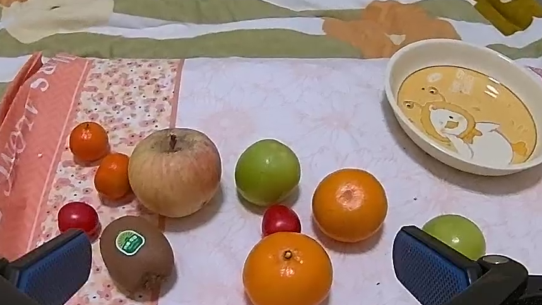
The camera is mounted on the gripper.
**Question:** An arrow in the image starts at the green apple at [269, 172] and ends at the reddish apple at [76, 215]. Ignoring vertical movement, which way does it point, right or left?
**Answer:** Left

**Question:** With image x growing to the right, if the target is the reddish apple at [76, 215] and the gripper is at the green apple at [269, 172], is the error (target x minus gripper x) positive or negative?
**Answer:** Negative

